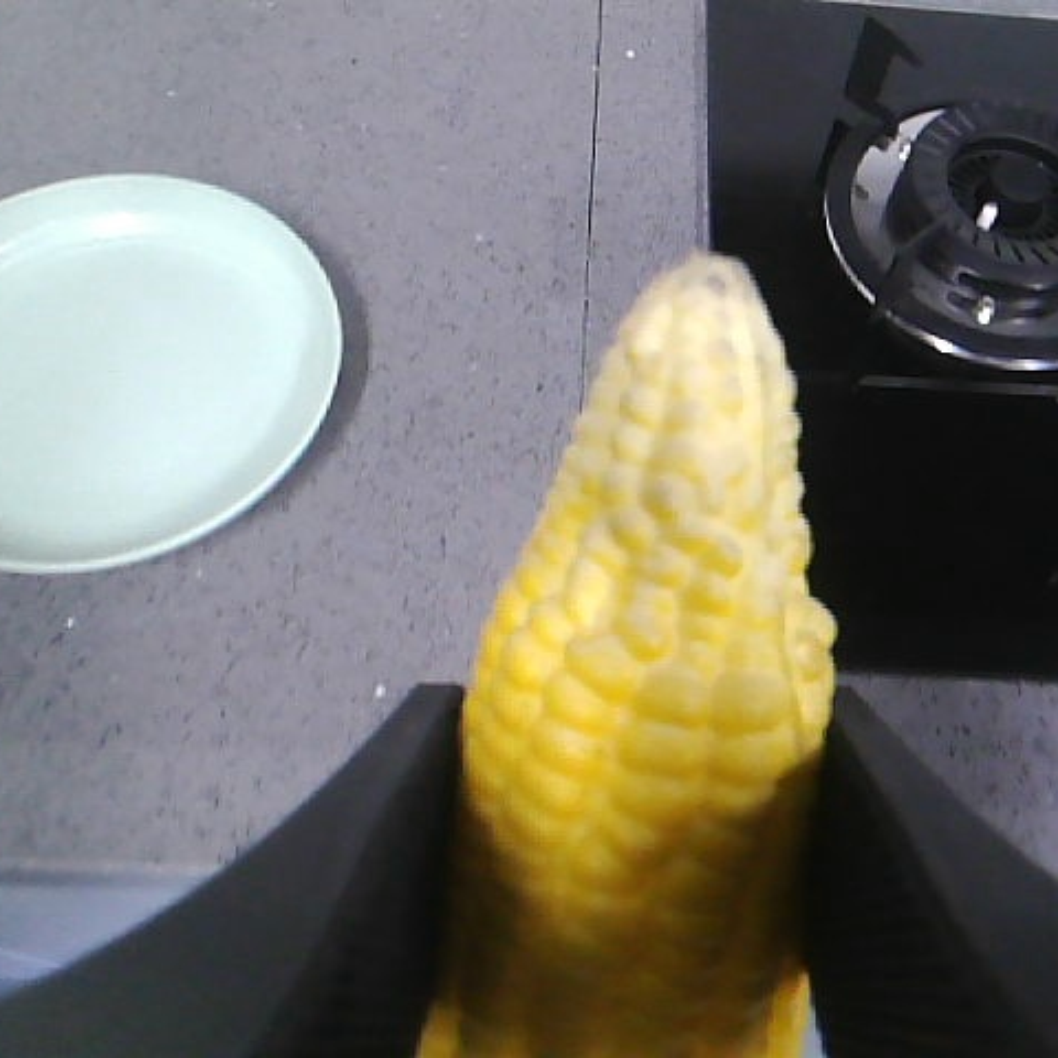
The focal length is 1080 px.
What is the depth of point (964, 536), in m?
0.471
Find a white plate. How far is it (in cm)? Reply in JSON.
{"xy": [139, 336], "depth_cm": 48.5}
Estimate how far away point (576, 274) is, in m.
0.523
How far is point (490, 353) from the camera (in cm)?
49.6
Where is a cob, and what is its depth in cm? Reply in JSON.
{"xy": [644, 717], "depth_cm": 9.4}
